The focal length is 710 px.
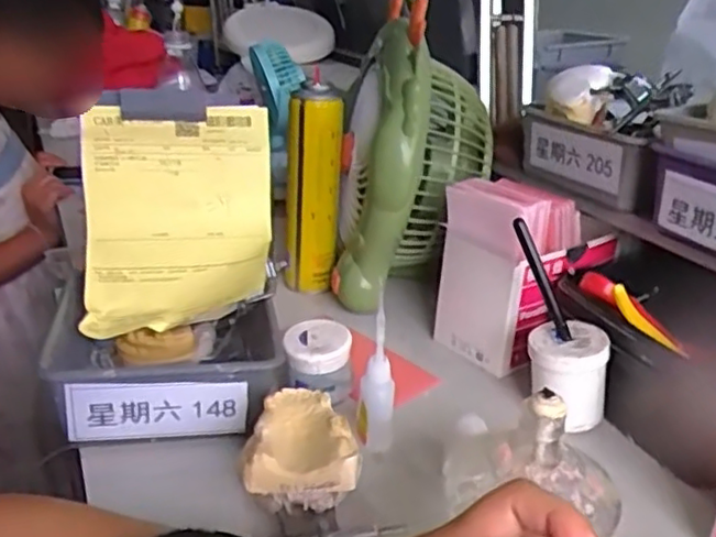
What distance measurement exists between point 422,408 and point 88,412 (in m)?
0.250

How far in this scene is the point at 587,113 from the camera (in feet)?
2.046

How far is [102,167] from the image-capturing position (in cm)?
58.5

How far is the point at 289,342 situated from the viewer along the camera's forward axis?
531 millimetres

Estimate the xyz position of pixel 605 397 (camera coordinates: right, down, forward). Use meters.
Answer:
(0.184, 0.096, 0.528)

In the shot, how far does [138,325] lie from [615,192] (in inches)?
15.74

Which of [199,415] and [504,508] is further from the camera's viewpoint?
[199,415]

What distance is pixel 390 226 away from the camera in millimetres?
639

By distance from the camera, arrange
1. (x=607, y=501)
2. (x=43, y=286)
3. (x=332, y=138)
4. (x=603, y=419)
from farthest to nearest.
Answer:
(x=43, y=286) → (x=332, y=138) → (x=603, y=419) → (x=607, y=501)

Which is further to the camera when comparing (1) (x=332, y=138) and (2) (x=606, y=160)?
(1) (x=332, y=138)

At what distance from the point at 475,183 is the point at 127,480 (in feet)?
1.145

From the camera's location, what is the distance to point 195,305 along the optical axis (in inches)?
21.93

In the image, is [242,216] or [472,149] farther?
[472,149]

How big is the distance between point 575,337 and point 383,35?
0.373m

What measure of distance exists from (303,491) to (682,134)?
0.362 metres

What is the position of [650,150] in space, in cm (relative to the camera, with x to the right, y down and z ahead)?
(22.2, -9.0, 53.7)

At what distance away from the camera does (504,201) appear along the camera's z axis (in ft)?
1.826

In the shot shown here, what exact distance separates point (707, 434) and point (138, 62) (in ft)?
4.010

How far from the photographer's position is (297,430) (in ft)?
1.443

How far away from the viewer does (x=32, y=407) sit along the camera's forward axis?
983 mm

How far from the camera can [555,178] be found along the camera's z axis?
0.660m

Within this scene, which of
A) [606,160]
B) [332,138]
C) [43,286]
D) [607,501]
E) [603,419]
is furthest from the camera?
[43,286]

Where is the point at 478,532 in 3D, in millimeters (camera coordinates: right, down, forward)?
(45, 98, 264)
